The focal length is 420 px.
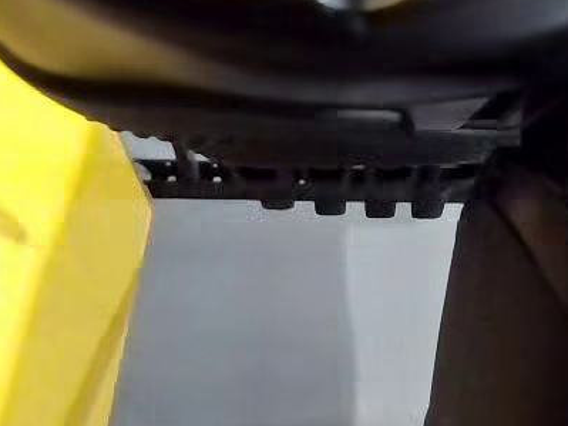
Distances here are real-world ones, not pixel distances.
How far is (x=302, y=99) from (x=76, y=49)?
0.087ft

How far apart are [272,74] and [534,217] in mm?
35

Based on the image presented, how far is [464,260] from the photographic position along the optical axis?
0.061m

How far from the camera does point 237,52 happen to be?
49mm

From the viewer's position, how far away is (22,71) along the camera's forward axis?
6.3 centimetres

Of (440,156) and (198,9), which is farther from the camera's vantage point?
(440,156)

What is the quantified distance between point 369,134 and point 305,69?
0.018 meters

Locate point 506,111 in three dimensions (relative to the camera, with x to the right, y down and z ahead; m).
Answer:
(0.028, -0.013, 0.052)

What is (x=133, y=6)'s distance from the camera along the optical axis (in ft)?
0.158

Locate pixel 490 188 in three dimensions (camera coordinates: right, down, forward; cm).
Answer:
(2.9, -0.4, 5.6)

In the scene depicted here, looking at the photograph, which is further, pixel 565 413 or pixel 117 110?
pixel 117 110

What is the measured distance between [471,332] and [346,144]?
36 mm

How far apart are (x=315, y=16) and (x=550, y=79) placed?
2.7 centimetres

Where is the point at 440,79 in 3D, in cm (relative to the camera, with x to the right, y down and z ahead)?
(1.8, -1.5, 4.7)

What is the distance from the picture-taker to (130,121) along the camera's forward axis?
6.8 centimetres

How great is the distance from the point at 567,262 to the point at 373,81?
0.029 meters

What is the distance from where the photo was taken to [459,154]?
0.072 meters

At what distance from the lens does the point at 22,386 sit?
29.8 cm

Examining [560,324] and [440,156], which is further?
[440,156]

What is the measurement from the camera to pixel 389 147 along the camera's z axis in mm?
70

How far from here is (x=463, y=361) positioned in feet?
0.196
